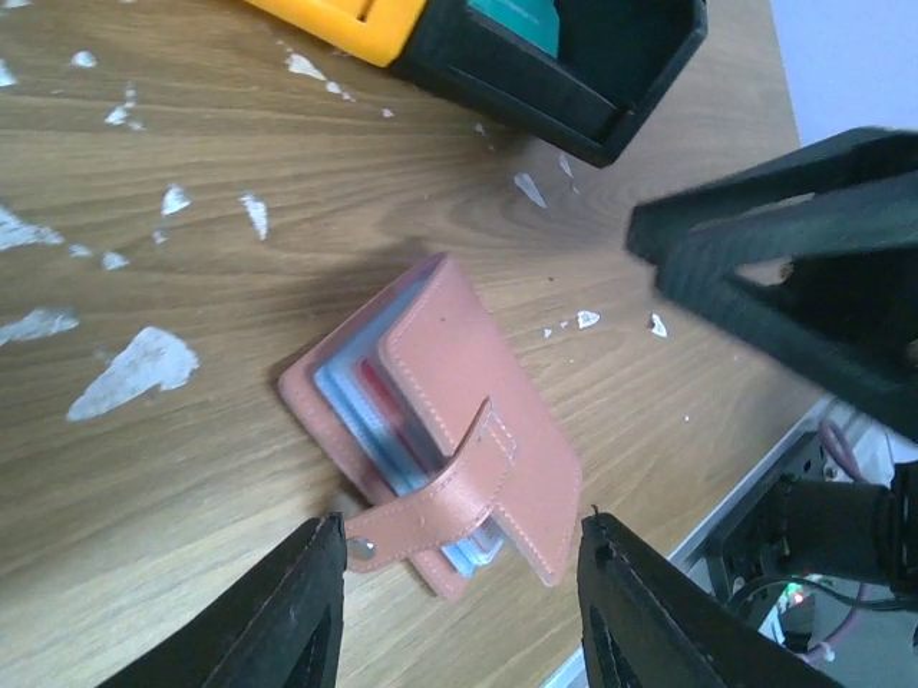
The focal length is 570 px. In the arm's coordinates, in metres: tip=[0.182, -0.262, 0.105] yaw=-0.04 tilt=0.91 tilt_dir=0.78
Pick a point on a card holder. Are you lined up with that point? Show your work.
Card holder: at (511, 472)
Spot straight below the gripper: (248, 509)
Error right in the image ≈ 0.072 m
Error up in the image ≈ 0.009 m
Image right, in the arm's axes = (cos(yaw), sin(yaw)) = (cos(-0.04), sin(-0.04)) = (0.999, -0.040)
Image up, in the arm's axes = (-sin(yaw), cos(yaw)) = (0.040, 0.999)
Move = error right * image right + error up * image up = 0.072 * (0.999, -0.040) + 0.009 * (0.040, 0.999) = (0.072, 0.006) m
Goal = tip + move = (0.182, -0.262) + (0.072, 0.006) = (0.254, -0.256) m
Length of the move = sqrt(0.072^2 + 0.006^2) = 0.072 m
Lined up (within 0.02 m)? 0.072 >= 0.02, so no
